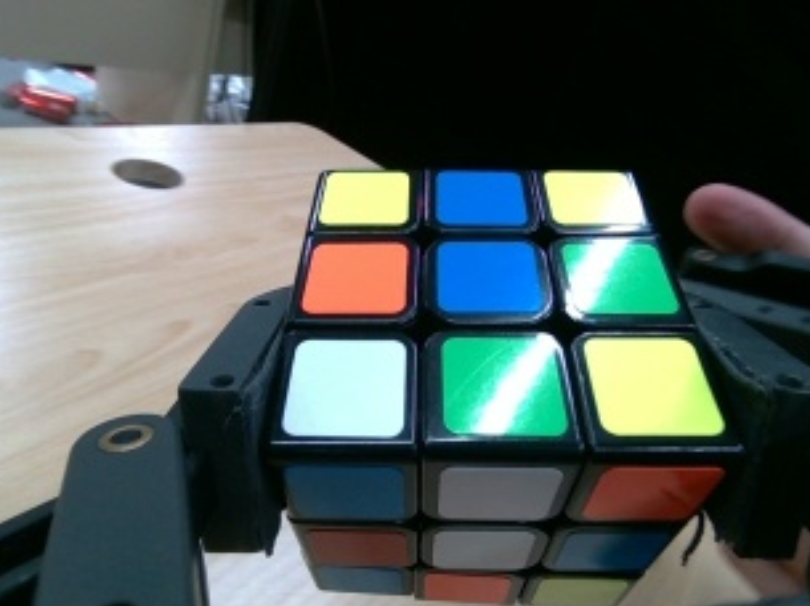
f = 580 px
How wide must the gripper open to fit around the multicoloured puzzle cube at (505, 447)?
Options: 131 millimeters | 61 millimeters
61 millimeters
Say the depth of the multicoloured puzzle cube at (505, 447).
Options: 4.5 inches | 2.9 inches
2.9 inches
